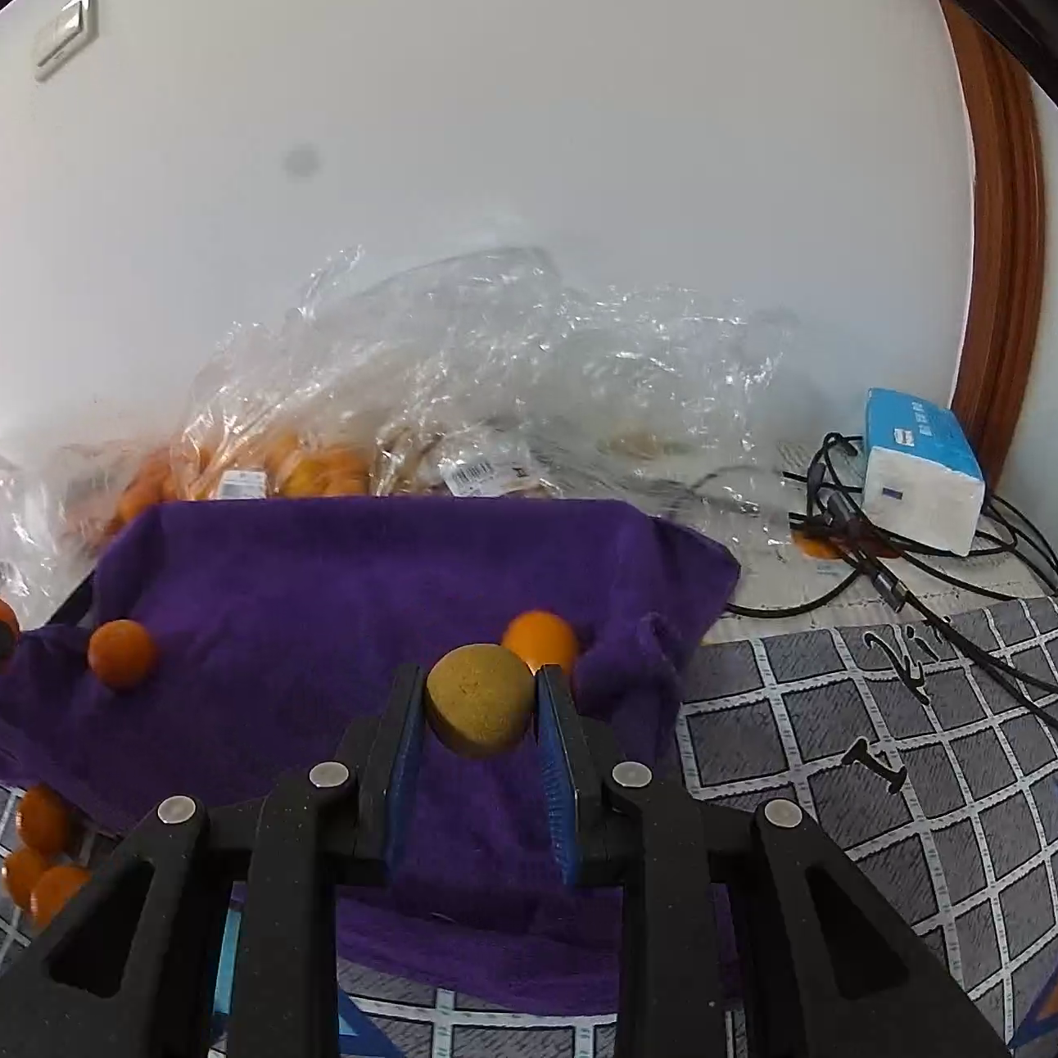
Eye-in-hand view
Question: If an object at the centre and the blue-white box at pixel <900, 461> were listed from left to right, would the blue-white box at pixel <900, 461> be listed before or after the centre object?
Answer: after

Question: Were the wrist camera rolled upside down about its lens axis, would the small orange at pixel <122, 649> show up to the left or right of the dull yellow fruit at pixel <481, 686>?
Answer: right

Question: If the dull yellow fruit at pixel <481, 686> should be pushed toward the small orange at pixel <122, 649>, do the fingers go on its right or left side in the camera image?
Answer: right

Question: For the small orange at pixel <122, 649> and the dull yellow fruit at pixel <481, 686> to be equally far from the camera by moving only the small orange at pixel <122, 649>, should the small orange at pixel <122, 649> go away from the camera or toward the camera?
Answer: toward the camera

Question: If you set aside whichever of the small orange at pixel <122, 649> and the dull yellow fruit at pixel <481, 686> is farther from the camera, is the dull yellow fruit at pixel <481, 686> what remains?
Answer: yes

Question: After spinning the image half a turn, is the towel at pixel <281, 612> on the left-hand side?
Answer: no

